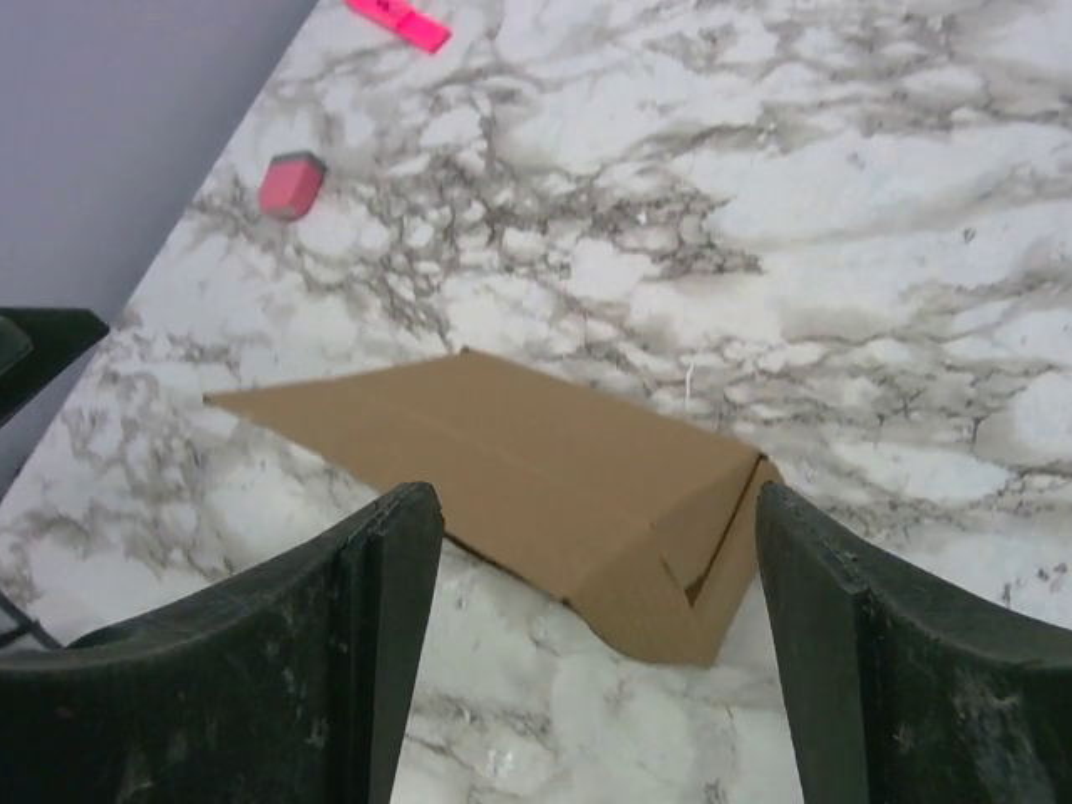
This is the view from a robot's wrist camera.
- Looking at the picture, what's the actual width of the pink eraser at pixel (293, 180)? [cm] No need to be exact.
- ~4 cm.
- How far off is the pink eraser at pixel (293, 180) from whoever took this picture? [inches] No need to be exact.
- ~22 in.
